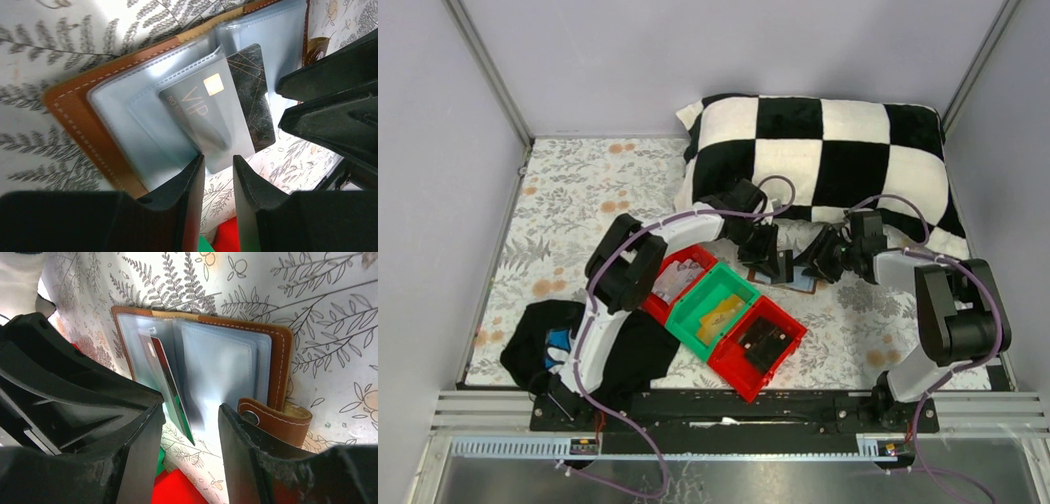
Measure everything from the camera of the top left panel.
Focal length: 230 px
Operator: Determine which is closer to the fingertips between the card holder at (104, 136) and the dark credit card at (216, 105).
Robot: dark credit card
